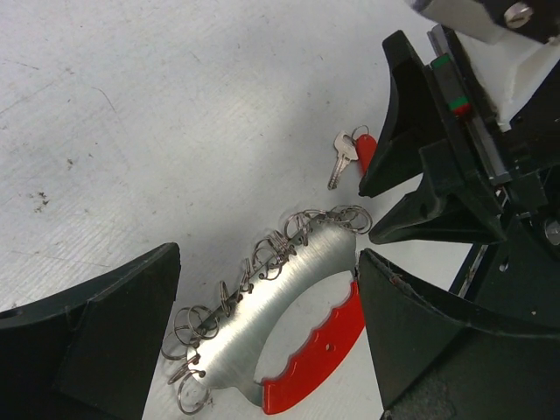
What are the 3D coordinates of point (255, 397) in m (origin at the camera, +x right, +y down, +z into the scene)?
(-0.014, 0.117, 0.218)

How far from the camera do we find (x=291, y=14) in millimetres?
281

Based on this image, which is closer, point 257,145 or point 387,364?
point 387,364

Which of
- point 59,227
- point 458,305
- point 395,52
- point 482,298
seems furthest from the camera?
point 482,298

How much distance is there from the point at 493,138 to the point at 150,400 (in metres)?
0.214

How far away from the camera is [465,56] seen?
0.134m

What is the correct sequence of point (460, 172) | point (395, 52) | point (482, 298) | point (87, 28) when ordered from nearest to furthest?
1. point (460, 172)
2. point (395, 52)
3. point (87, 28)
4. point (482, 298)

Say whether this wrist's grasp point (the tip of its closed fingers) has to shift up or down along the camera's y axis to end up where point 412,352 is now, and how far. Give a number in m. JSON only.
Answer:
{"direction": "down", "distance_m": 0.017}

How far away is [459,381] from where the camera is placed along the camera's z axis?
0.206 ft

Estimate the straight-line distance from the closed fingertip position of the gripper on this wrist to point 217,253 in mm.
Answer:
82

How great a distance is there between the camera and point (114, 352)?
0.092 metres

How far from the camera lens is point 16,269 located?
179 mm

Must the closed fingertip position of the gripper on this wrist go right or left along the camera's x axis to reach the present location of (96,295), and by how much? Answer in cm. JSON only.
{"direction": "left", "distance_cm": 4.2}

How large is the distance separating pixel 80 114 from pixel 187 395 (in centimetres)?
17.9

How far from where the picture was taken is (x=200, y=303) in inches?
8.41

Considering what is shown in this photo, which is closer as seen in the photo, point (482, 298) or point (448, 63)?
point (448, 63)

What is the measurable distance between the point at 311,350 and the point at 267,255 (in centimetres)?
7.3

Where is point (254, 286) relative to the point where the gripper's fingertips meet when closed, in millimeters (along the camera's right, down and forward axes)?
(-11, 31, 80)

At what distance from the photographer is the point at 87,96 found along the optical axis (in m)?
0.207

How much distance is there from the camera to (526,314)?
334 mm

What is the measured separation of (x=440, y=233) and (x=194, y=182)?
0.153m

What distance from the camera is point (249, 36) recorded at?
0.856ft

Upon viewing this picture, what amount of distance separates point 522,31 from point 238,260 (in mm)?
182

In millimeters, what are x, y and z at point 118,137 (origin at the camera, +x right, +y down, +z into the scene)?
(-98, -47, 210)

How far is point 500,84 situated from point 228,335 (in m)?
0.191

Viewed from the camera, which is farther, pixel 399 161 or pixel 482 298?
pixel 482 298

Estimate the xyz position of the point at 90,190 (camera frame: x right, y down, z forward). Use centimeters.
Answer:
(-10.9, -1.4, 19.9)
